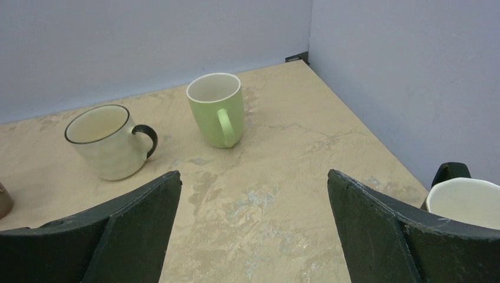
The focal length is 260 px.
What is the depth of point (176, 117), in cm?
50.2
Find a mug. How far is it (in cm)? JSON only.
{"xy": [103, 138], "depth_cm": 33.7}
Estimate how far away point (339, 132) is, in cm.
43.0
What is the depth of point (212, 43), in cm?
58.3
